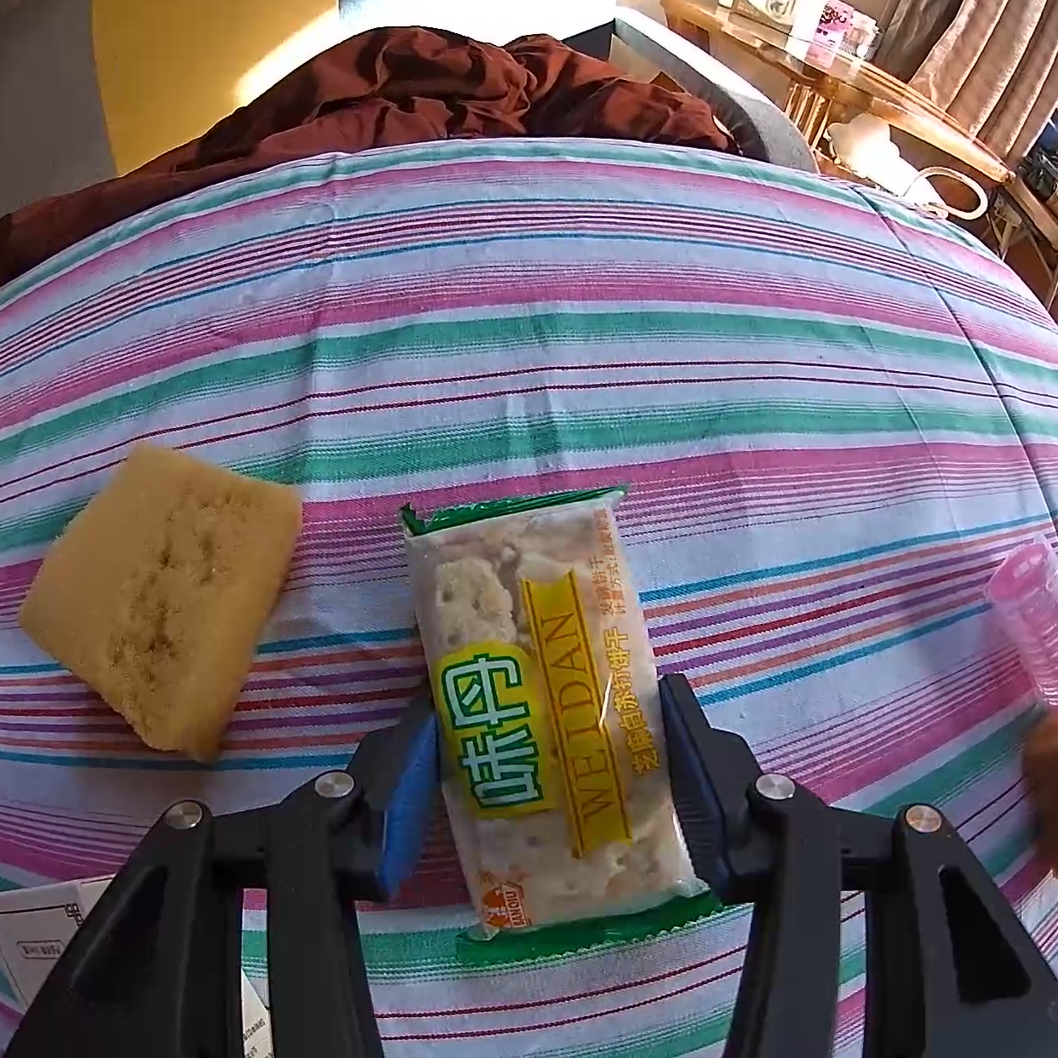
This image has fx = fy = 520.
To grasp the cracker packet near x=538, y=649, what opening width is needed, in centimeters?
approximately 4.6 cm
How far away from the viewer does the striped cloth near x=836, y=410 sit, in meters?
approximately 0.173 m
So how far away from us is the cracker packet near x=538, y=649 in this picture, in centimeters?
approximately 10.8 cm
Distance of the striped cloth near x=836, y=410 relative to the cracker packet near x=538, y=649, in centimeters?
approximately 14.8 cm
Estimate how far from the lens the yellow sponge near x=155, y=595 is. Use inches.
approximately 3.7 in
